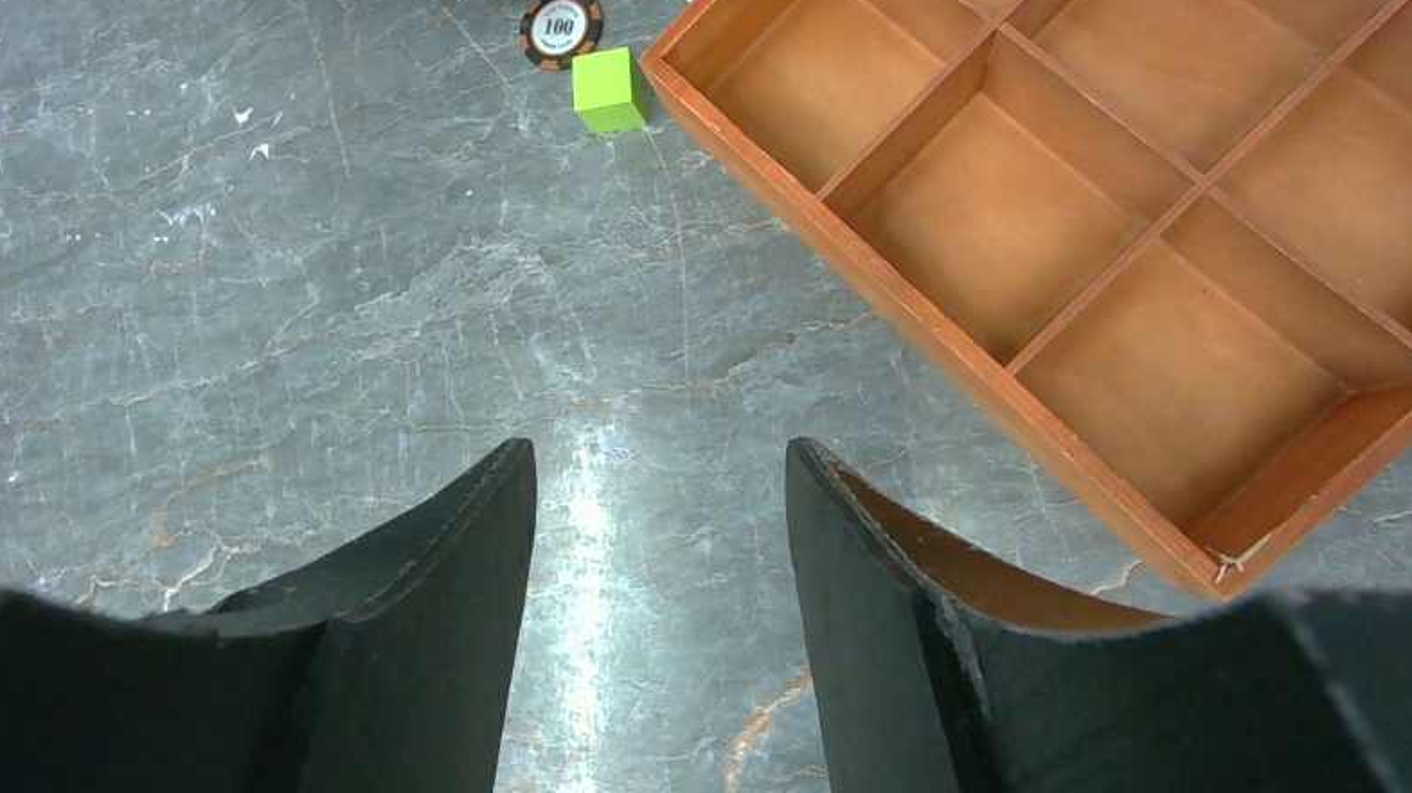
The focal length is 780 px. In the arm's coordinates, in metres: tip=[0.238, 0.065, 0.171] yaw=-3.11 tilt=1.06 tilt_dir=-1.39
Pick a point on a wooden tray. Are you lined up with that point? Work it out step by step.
Wooden tray: at (1081, 128)
Spot straight below the gripper: (775, 468)
Error right in the picture: about 0.112 m
Error up in the picture: about 0.114 m
Picture right, in the arm's axes = (cos(yaw), sin(yaw)) = (cos(-3.11), sin(-3.11)) = (-1.000, -0.032)
Picture up, in the arm's axes = (-sin(yaw), cos(yaw)) = (0.032, -1.000)
Move = error right * picture right + error up * picture up = 0.112 * (-1.000, -0.032) + 0.114 * (0.032, -1.000) = (-0.108, -0.118) m
New position = tip + move = (0.238, 0.065) + (-0.108, -0.118) = (0.130, -0.053) m
Distance to move = sqrt((-0.108)^2 + (-0.118)^2) = 0.160 m
Lined up (within 0.02 m)? 0.160 >= 0.02, so no
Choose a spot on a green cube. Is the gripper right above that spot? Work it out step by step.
Green cube: at (605, 72)
Spot straight below the gripper: (775, 468)
Error right in the picture: about -0.062 m
Error up in the picture: about 0.161 m
Picture right, in the arm's axes = (cos(yaw), sin(yaw)) = (cos(-3.11), sin(-3.11)) = (-1.000, -0.032)
Picture up, in the arm's axes = (-sin(yaw), cos(yaw)) = (0.032, -1.000)
Move = error right * picture right + error up * picture up = -0.062 * (-1.000, -0.032) + 0.161 * (0.032, -1.000) = (0.067, -0.159) m
New position = tip + move = (0.238, 0.065) + (0.067, -0.159) = (0.305, -0.094) m
Distance to move = sqrt(0.067^2 + (-0.159)^2) = 0.173 m
Lined up (within 0.02 m)? 0.173 >= 0.02, so no
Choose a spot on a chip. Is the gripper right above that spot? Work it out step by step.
Chip: at (562, 20)
Spot straight below the gripper: (775, 468)
Error right in the picture: about -0.091 m
Error up in the picture: about 0.203 m
Picture right, in the arm's axes = (cos(yaw), sin(yaw)) = (cos(-3.11), sin(-3.11)) = (-1.000, -0.032)
Picture up, in the arm's axes = (-sin(yaw), cos(yaw)) = (0.032, -1.000)
Move = error right * picture right + error up * picture up = -0.091 * (-1.000, -0.032) + 0.203 * (0.032, -1.000) = (0.097, -0.200) m
New position = tip + move = (0.238, 0.065) + (0.097, -0.200) = (0.335, -0.135) m
Distance to move = sqrt(0.097^2 + (-0.200)^2) = 0.222 m
Lined up (within 0.02 m)? 0.222 >= 0.02, so no
